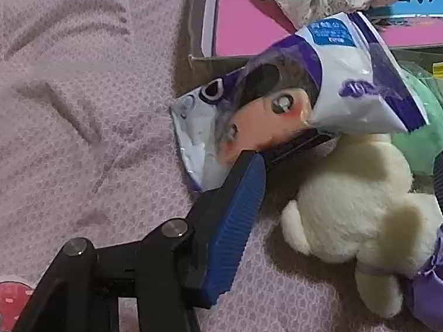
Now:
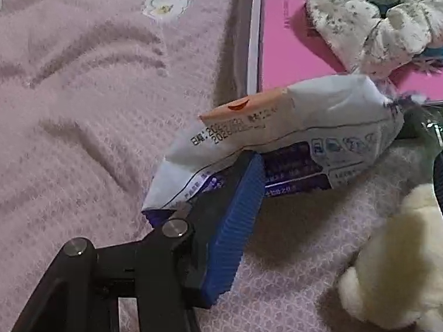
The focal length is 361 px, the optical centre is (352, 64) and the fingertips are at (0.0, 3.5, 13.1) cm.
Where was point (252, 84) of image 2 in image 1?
[207, 43]
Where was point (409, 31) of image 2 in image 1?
out of view
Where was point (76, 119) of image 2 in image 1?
[48, 82]
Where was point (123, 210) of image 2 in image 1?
[87, 162]
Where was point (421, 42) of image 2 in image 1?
out of view
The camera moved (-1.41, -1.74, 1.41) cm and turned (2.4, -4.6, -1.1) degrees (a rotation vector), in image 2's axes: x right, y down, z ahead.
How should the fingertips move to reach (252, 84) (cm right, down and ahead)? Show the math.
Same point in image 1: (207, 43)
Lens distortion: too large to triangulate
Depth ≈ 19.4 cm
Right of the camera = (x − centre x) × depth ÷ focal length = (252 − 352) × 19.4 ÷ 361 = -5.4 cm
Down from the camera = (y − centre y) × depth ÷ focal length = (84 − 64) × 19.4 ÷ 361 = 1.1 cm
Offset = (right, down, depth) − fingertips = (-5.4, 1.1, 19.4) − (0.0, 3.5, 13.1) = (-5.4, -2.4, 6.3) cm
Between the fingers? no
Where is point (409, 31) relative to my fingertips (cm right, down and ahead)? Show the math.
Same point in image 1: out of view, so can't triangulate
Depth ≈ 19.6 cm
Right of the camera = (x − centre x) × depth ÷ focal length = (409 − 352) × 19.6 ÷ 361 = 3.1 cm
Down from the camera = (y − centre y) × depth ÷ focal length = (31 − 64) × 19.6 ÷ 361 = -1.8 cm
Offset = (right, down, depth) − fingertips = (3.1, -1.8, 19.6) − (0.0, 3.5, 13.1) = (3.1, -5.3, 6.5) cm
Between the fingers? no
